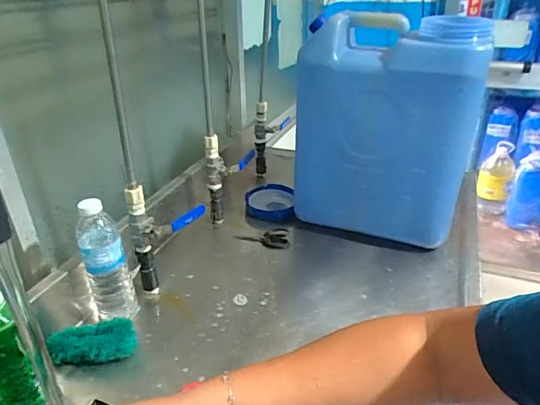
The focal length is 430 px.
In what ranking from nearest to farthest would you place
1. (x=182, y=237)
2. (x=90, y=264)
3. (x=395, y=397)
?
(x=395, y=397)
(x=90, y=264)
(x=182, y=237)

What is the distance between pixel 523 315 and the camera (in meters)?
0.30

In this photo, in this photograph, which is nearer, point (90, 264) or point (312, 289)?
point (90, 264)

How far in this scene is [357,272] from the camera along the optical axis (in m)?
0.79

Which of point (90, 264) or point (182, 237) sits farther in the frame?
point (182, 237)

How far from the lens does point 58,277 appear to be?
640mm

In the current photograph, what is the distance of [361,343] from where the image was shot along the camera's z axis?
368 mm

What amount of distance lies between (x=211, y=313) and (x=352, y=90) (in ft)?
1.45

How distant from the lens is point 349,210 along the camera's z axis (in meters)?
0.86

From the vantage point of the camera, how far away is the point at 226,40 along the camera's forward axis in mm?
1148

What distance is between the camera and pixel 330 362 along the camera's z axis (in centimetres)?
36.2

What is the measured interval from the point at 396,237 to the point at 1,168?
68.9 cm

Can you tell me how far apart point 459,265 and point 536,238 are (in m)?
2.03

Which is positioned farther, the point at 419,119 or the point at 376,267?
the point at 376,267

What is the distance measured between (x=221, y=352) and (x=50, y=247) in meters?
0.35

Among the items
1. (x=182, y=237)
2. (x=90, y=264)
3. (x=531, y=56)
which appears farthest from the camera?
(x=531, y=56)

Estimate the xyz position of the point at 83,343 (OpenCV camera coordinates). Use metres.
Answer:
(-0.265, 0.200, 0.608)

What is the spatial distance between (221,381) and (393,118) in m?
0.54

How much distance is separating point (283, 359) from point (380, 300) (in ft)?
1.33

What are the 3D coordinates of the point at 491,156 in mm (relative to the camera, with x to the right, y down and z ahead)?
(1349, -279, 2610)

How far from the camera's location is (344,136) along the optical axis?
30.76 inches

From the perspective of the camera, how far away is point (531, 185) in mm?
2434

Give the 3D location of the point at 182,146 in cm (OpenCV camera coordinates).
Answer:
(-22.3, -14.2, 108.8)
